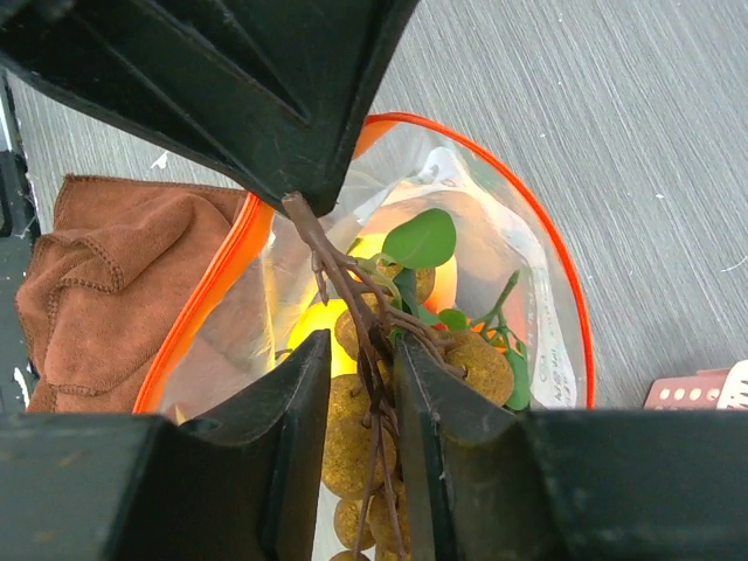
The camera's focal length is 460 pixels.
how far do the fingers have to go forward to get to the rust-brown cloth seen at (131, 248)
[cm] 12.0 cm.
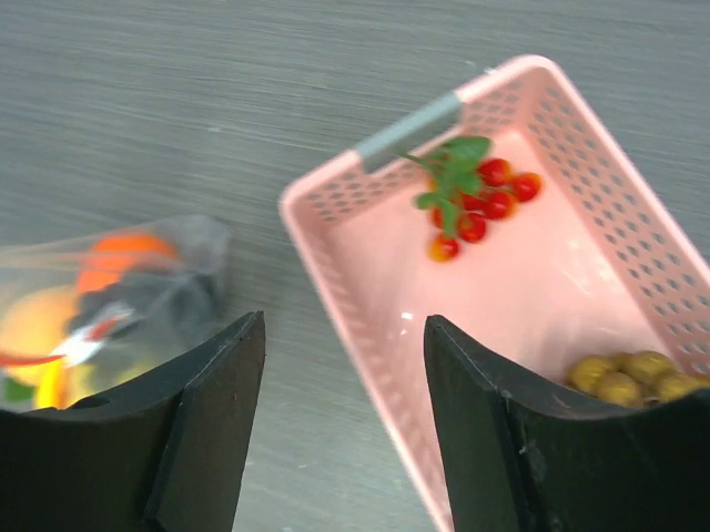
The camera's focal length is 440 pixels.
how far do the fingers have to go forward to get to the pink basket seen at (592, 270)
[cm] 13.3 cm.
